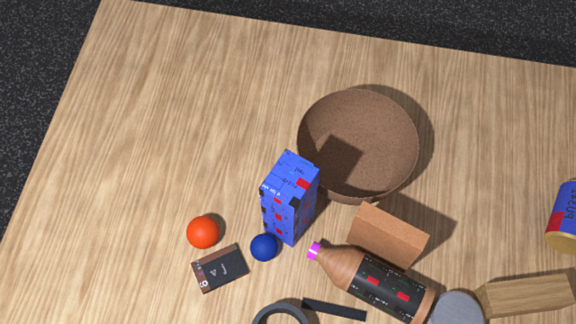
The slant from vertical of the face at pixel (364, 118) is 27°.
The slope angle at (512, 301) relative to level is 0°.
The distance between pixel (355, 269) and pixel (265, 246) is 6 inches.
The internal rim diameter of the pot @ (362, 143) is 8 inches.
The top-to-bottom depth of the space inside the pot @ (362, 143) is 4 inches.
